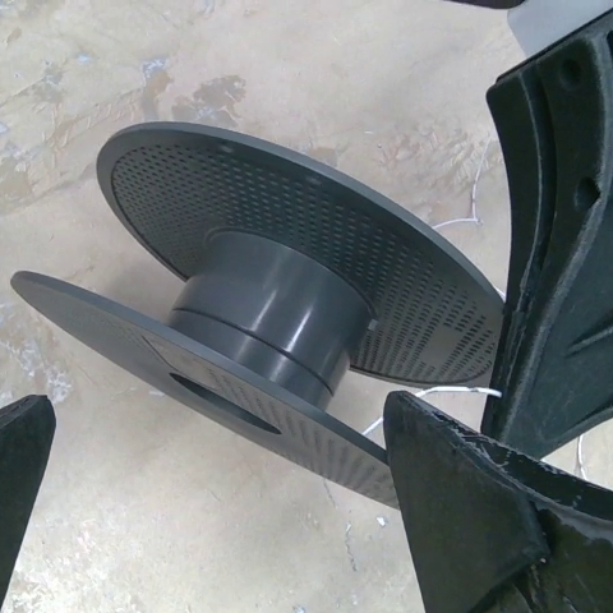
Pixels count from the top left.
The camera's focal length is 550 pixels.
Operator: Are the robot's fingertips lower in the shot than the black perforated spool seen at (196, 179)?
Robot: Yes
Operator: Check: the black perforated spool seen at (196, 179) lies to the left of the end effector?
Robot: Yes
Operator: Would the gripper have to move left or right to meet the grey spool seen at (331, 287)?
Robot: Right
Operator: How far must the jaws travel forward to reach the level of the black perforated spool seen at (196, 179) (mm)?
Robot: ~86 millimetres
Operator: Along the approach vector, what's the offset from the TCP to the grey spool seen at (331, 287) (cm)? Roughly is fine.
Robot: ~6 centimetres
